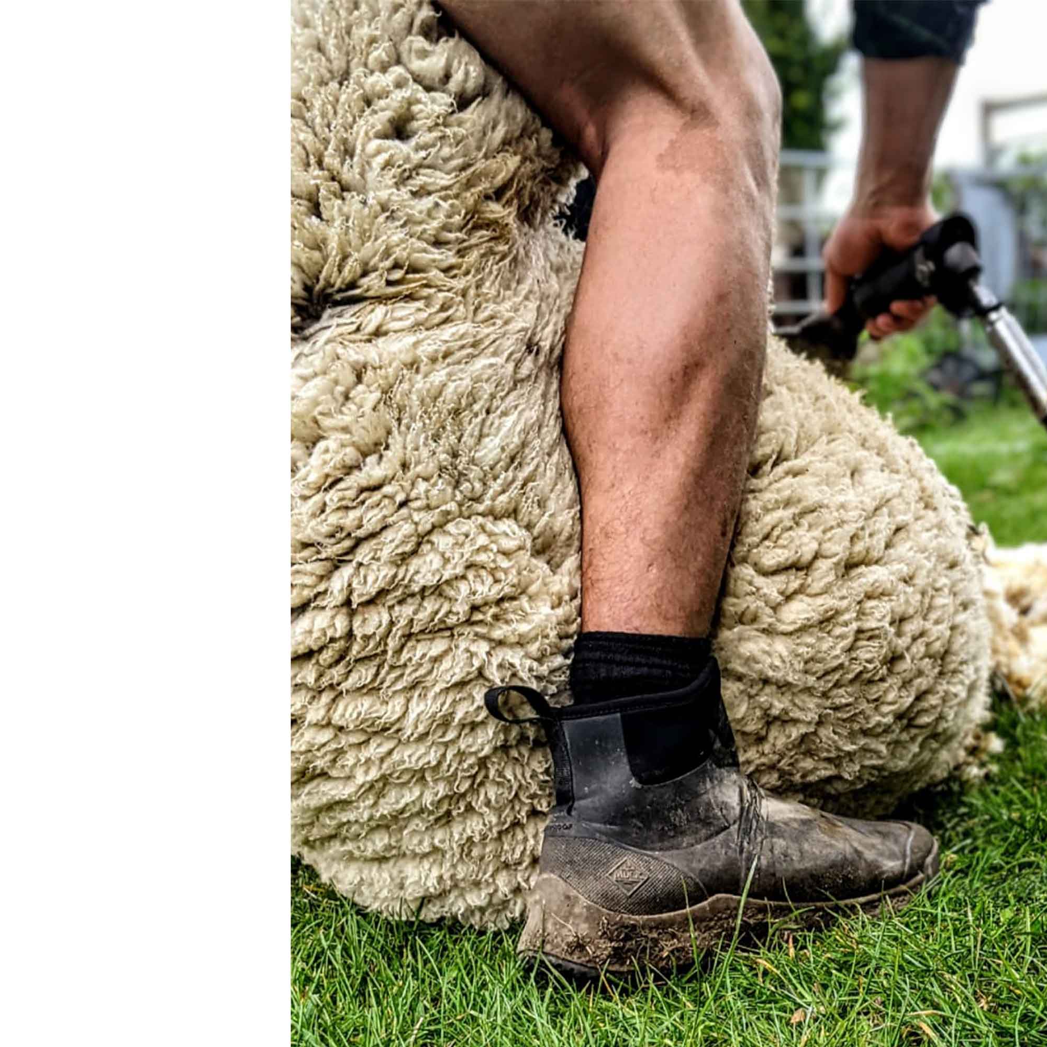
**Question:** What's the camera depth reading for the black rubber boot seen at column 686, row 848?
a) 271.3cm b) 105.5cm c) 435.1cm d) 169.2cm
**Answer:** b

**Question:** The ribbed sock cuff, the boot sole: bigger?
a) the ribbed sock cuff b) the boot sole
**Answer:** b

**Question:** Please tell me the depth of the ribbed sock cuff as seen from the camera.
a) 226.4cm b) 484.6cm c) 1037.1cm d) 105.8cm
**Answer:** d

